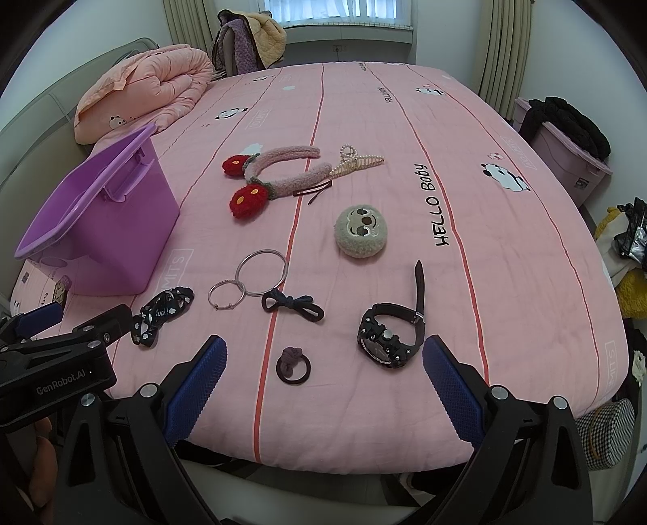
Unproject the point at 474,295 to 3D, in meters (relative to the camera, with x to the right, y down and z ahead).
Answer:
(0.189, 0.025, 0.273)

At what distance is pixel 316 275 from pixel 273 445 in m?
0.207

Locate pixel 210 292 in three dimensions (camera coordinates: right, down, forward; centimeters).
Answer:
(-15.2, 2.2, 30.7)

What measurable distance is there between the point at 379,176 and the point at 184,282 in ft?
1.184

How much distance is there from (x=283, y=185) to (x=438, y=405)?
37.4 cm

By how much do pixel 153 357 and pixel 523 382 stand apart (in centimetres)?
46.4

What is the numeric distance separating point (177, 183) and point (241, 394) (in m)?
0.490

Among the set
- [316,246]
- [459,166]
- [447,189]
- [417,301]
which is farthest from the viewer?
[459,166]

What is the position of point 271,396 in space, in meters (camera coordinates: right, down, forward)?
(-0.056, 0.125, 0.232)

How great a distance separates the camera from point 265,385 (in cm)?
23.9

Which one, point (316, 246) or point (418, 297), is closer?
point (418, 297)

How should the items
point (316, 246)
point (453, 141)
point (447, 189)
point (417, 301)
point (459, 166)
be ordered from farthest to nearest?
point (453, 141) > point (459, 166) > point (447, 189) > point (316, 246) > point (417, 301)

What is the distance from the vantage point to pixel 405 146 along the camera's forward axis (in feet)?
1.512

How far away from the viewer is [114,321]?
10.4 cm

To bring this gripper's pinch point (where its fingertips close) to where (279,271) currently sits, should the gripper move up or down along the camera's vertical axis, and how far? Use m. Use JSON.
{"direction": "up", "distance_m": 0.042}

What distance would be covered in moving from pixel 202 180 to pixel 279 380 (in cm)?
44.5

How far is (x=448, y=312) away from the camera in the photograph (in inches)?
10.49

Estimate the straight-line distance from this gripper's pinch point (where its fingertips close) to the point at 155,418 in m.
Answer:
0.093

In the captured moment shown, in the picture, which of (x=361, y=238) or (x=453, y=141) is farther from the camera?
(x=453, y=141)

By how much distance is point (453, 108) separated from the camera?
59.4cm

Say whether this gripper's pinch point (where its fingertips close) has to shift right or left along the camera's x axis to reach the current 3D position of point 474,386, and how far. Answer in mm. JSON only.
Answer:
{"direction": "right", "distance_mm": 52}

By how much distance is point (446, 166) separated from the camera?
414 mm

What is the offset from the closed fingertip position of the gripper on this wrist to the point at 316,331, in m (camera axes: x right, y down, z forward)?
(-0.010, 0.024, 0.140)

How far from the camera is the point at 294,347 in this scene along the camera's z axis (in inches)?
10.19

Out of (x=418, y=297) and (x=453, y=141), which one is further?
(x=453, y=141)

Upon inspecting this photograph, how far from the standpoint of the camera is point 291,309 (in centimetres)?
28.4

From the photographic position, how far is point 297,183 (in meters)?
0.382
